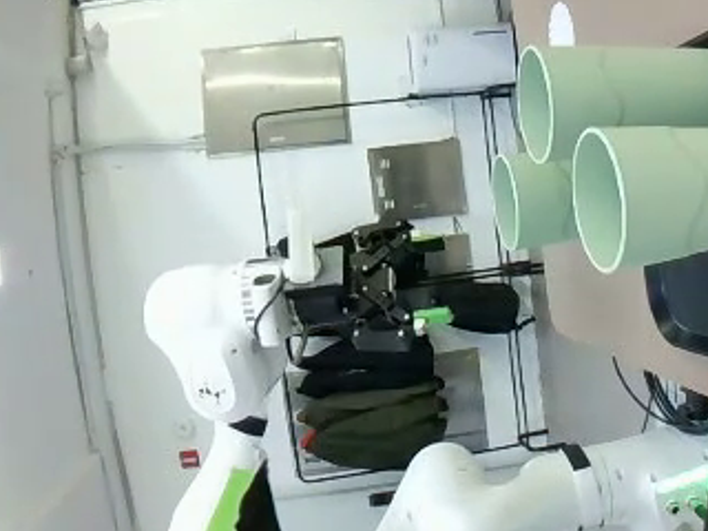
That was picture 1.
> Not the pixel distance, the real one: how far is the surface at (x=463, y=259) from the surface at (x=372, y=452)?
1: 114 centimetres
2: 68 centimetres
1
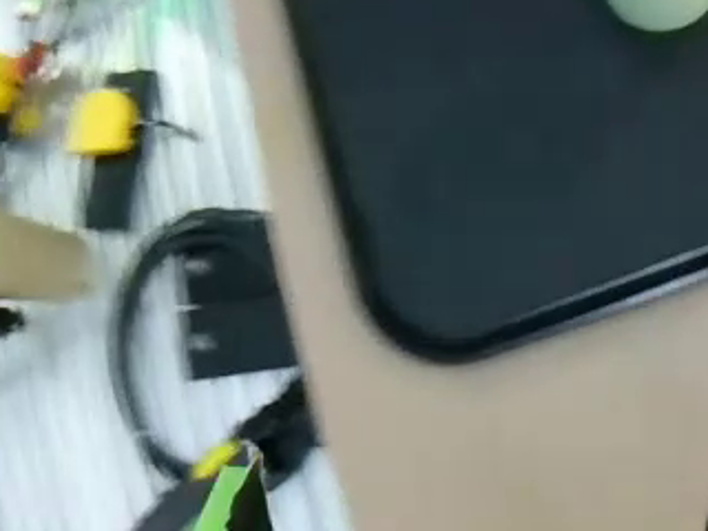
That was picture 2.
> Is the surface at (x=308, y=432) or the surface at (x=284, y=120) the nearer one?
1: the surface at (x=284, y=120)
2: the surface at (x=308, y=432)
1
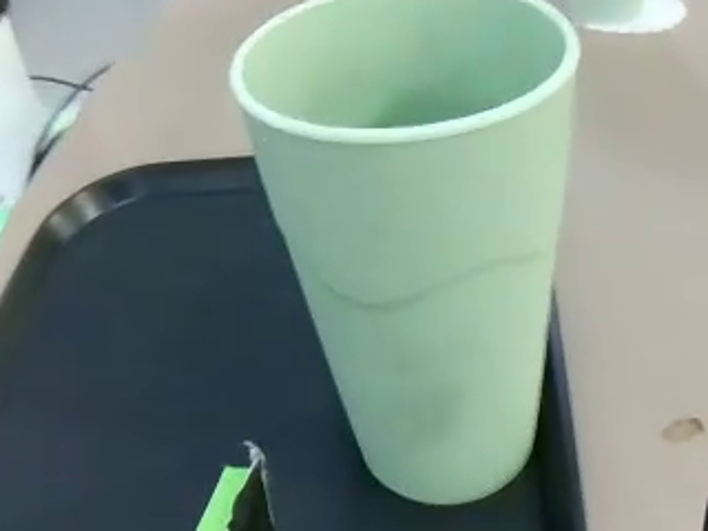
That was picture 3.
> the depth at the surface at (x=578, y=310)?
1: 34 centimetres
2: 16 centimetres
1
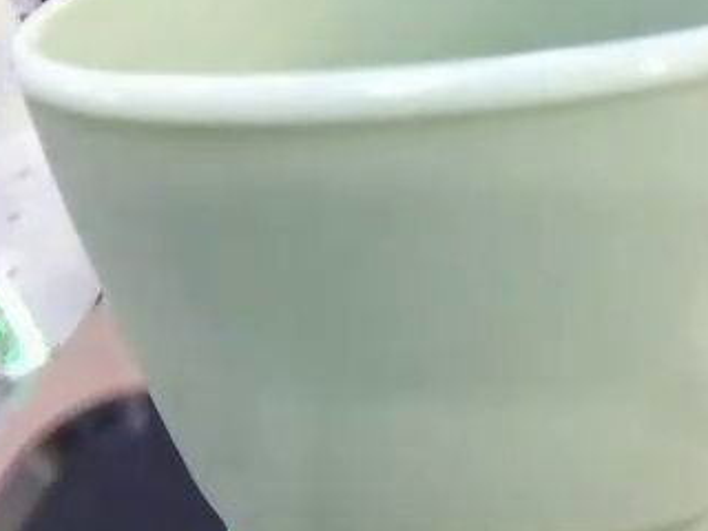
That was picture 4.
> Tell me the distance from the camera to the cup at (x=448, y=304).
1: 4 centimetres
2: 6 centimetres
2
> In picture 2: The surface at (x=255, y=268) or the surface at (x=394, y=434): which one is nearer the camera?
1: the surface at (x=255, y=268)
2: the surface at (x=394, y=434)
2
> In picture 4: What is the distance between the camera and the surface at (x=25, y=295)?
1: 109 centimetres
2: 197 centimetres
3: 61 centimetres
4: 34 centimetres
3
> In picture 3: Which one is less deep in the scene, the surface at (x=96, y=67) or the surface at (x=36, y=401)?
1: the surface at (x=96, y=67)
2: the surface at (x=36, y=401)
2
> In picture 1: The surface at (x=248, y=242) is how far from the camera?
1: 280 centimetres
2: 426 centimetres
2
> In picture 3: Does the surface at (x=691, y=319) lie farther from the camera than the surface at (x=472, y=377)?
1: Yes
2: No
1
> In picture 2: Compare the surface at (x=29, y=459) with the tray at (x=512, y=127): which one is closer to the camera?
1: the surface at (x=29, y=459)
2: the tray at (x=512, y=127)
2
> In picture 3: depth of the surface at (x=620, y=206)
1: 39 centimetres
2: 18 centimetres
1
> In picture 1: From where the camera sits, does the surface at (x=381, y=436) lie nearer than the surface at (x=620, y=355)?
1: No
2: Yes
1
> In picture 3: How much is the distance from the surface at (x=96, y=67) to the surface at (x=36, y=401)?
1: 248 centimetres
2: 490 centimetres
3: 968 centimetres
1
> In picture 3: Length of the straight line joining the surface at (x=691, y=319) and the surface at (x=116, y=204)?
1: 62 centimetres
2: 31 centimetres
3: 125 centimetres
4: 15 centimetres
2
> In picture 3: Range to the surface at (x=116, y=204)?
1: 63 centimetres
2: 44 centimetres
2
